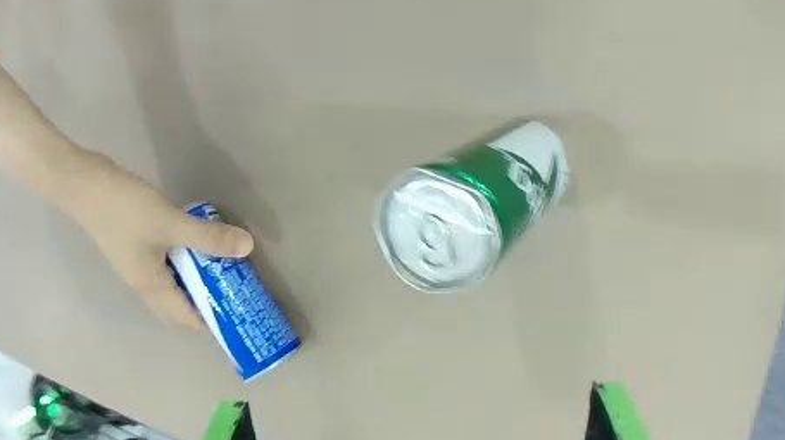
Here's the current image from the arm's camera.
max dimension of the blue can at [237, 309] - 97 mm
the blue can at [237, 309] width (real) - 53 mm
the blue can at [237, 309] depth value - 445 mm
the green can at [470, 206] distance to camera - 233 mm
